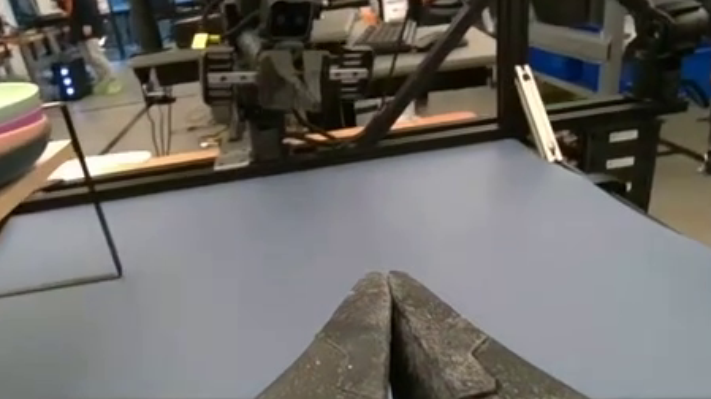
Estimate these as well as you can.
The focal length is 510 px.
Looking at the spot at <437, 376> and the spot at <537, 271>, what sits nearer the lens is the spot at <437, 376>.
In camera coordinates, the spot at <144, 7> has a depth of 102.5 cm.
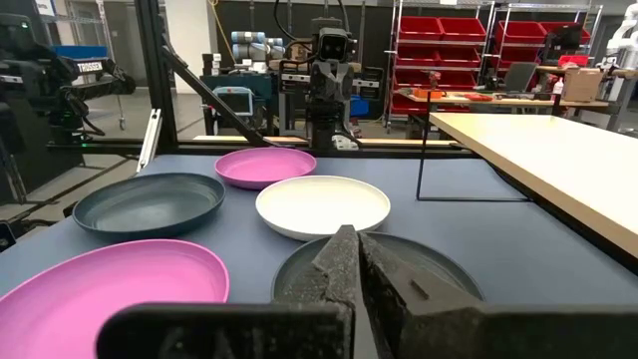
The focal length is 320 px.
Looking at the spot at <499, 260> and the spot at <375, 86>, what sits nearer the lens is the spot at <499, 260>.
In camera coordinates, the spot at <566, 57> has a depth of 344.1 cm.
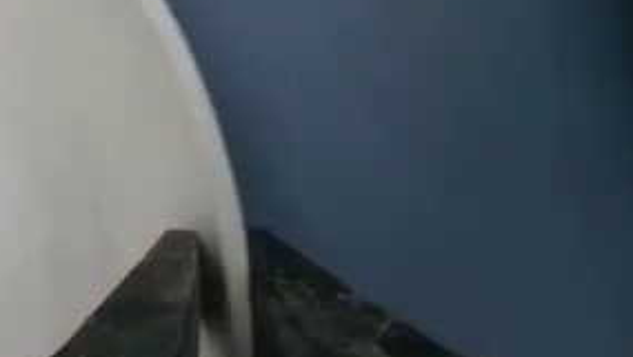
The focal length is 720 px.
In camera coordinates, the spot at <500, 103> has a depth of 11.3 cm.
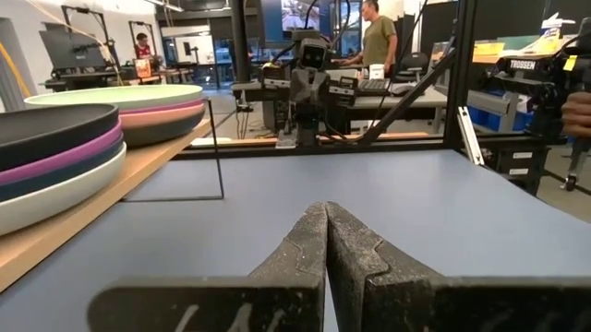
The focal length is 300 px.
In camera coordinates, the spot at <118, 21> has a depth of 433.0 cm.
